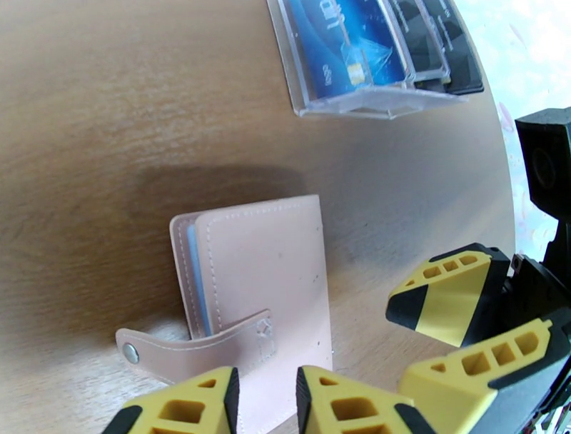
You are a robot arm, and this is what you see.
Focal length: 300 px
How much extra depth does the surface at (408, 158) have over the surface at (105, 283)? No need to be exact.
=> 10 cm
Say whether the surface at (156, 118) is located less than 30 cm from the camera that shot this. (yes/no)
=> Yes
Determine the distance from the credit cards at (350, 51) to the pink card holder at (260, 279). No need to be exact.
=> 13 cm
When you look at this picture and think about how far things are from the camera, which would you say is nearer, the credit cards at (350, 51) or the surface at (88, 351)?
=> The surface at (88, 351)
what is distance of the pink card holder at (260, 279) to the camera
No need to be exact.
=> 13 cm
At what distance from the camera does the surface at (411, 303) appear? No need to be exact.
=> 14 cm
Give me the depth of the surface at (319, 305). No need to be exact.
=> 15 cm
